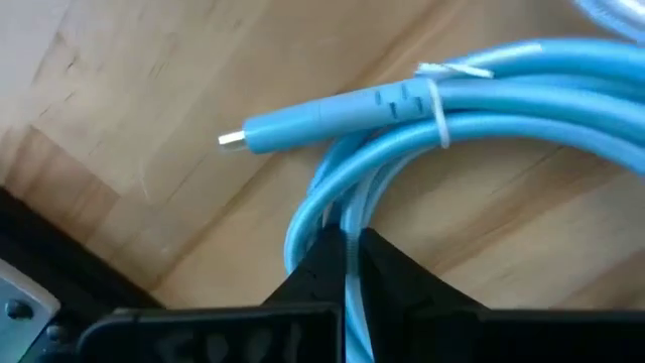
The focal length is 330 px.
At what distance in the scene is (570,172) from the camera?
102 millimetres

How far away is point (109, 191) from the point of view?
0.417 ft

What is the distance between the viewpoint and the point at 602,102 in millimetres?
74

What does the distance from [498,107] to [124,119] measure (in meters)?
0.12

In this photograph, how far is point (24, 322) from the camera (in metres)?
0.12

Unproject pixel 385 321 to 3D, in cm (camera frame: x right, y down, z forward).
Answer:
(1.4, 3.1, 7.4)

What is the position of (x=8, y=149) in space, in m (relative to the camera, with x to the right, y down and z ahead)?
(-0.122, -0.013, 0.124)

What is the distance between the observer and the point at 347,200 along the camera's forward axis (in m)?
0.10

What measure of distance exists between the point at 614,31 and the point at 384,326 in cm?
9.0

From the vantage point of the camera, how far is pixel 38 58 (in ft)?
0.35

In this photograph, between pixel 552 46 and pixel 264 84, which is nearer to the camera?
pixel 552 46

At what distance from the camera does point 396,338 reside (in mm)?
66

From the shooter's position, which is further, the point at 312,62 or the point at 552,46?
the point at 312,62

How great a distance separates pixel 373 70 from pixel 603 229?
95mm

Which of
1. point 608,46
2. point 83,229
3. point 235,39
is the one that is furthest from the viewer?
point 83,229

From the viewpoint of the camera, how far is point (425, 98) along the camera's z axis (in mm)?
80

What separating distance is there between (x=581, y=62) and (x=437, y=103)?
0.03 m
